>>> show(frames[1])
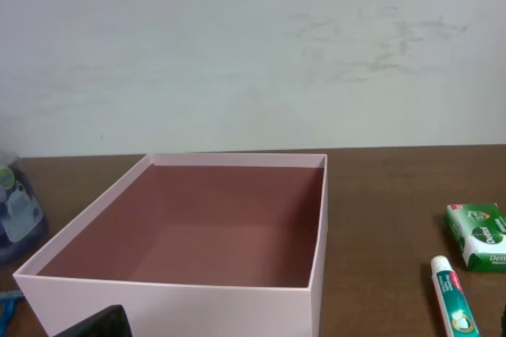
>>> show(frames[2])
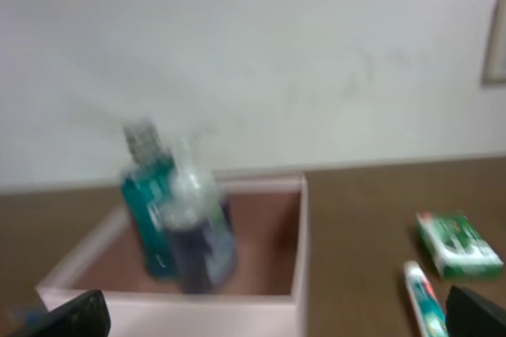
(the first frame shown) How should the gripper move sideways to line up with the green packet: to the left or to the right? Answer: right
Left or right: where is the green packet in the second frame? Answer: right
